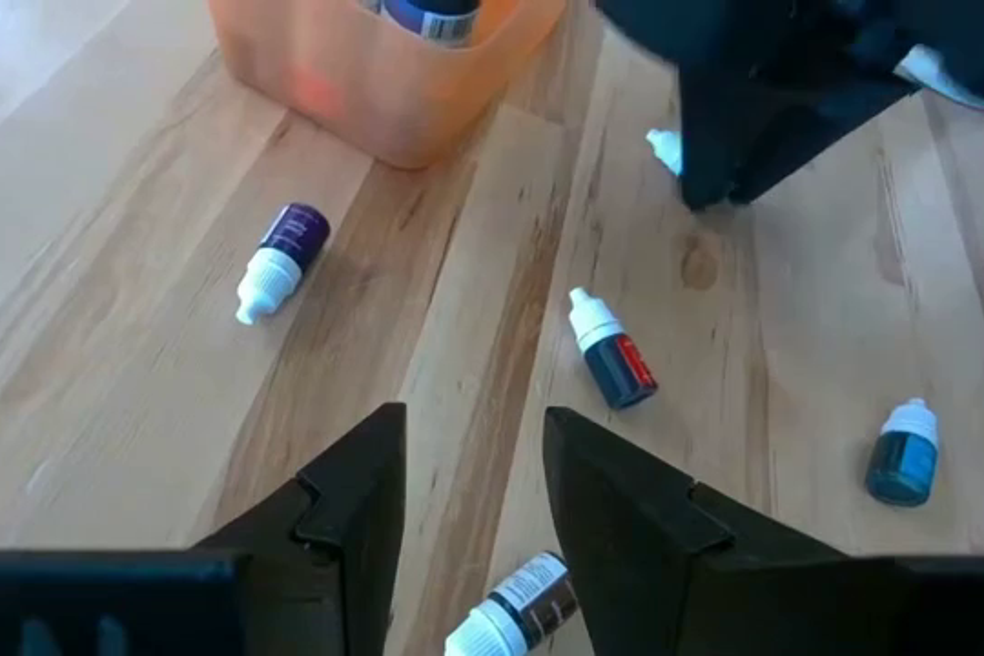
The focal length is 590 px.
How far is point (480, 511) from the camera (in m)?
0.192
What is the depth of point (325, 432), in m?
0.194
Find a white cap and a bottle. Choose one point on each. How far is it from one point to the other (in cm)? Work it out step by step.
White cap: at (272, 279), depth ≈ 20.0 cm
Bottle: at (288, 248), depth ≈ 20.6 cm
Difference in the image plane ≈ 1.2 cm
Depth difference = 20.6 - 20.0 = 0.6 cm
Straight-line distance = √(difference in the image plane² + depth difference²) = √(1.2² + 0.6²) = 1.3 cm
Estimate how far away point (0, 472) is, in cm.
16.7
